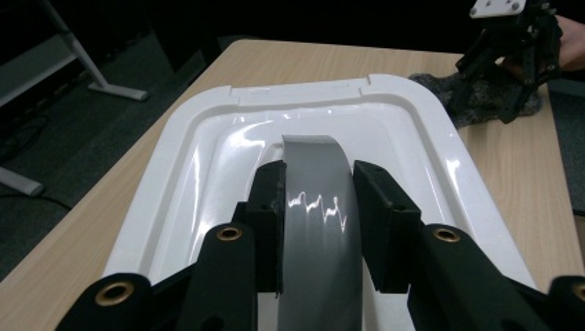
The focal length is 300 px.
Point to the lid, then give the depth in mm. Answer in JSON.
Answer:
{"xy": [207, 171], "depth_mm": 165}

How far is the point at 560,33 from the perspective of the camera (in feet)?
1.124

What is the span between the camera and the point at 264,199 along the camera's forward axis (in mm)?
78

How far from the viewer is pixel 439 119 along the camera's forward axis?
0.165m

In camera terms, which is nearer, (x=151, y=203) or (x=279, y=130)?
(x=151, y=203)

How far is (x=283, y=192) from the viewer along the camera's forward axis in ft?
0.285

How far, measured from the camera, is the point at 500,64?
1.360 ft

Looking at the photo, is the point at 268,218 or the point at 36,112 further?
the point at 36,112

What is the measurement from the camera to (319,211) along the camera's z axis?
0.088 metres

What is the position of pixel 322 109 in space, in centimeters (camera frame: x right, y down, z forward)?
(1.8, -3.5, 18.5)

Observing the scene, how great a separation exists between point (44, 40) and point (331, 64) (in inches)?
74.66

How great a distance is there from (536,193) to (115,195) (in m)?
0.546

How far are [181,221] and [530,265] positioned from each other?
33.4cm

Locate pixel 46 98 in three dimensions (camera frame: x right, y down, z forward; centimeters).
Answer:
(-166.9, -45.5, 201.3)

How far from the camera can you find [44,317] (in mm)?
326

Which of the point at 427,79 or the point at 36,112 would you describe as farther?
the point at 36,112

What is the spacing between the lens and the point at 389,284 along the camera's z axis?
0.077 meters

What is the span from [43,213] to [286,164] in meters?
1.693
